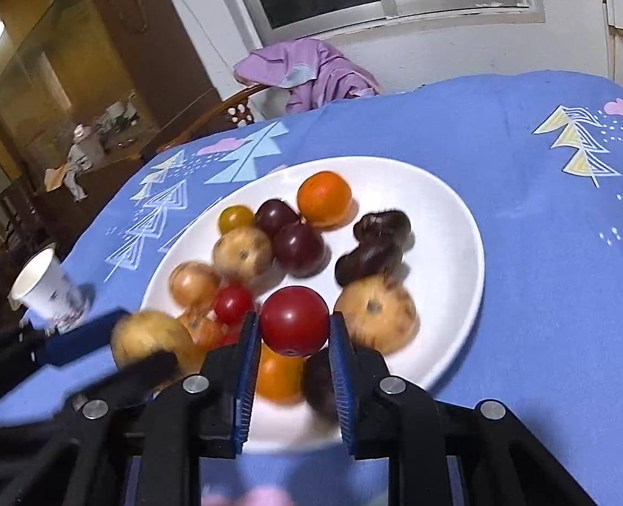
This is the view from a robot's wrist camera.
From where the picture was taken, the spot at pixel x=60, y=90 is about 41.6 inches away.
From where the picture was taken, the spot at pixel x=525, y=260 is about 8.1 inches away.
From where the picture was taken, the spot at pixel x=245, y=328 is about 4.5 inches away.
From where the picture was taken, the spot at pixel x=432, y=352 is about 6.5 inches away.
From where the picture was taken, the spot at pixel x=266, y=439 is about 5.9 inches away.
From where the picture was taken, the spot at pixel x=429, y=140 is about 13.3 inches away.
